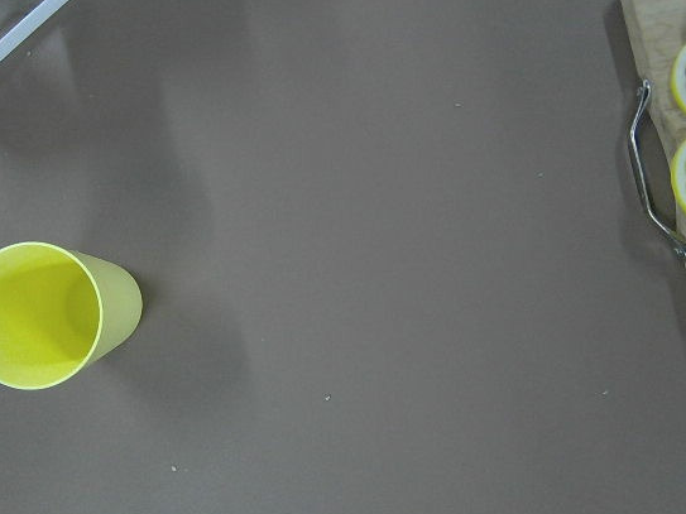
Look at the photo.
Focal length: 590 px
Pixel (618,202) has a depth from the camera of 37.4 cm.
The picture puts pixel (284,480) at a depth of 38.0 cm.
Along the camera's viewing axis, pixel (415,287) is 37.9 cm out.
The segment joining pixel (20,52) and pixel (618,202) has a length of 40.7 cm.
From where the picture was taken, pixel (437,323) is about 37.8 cm away.
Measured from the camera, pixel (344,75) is 38.3 cm away.
